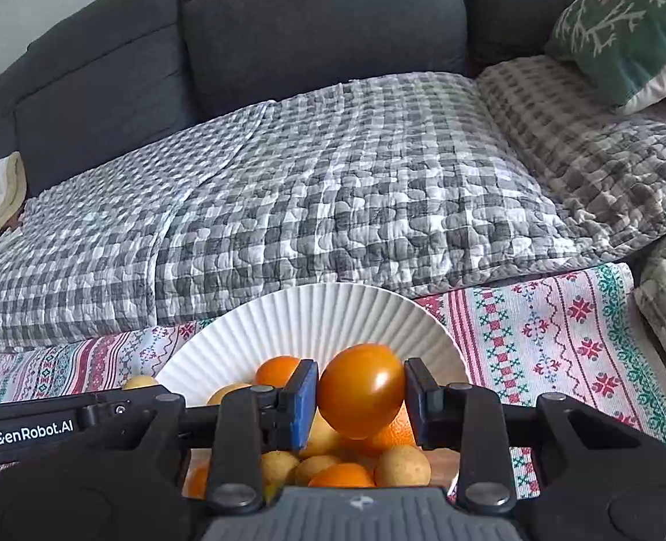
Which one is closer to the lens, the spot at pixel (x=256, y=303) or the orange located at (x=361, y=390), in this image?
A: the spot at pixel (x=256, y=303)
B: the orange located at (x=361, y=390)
B
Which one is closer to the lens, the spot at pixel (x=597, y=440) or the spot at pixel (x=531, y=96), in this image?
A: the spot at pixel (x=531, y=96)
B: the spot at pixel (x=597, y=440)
B
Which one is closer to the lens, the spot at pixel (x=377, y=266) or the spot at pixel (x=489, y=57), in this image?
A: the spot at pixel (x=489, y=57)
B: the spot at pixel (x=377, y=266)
B
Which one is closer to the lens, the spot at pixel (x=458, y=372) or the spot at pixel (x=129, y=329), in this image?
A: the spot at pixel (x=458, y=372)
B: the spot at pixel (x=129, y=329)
A
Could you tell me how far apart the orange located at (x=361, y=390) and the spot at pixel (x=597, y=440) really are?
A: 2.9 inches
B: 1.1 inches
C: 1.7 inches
A
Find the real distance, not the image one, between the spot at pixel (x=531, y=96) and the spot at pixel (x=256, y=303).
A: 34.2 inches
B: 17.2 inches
B
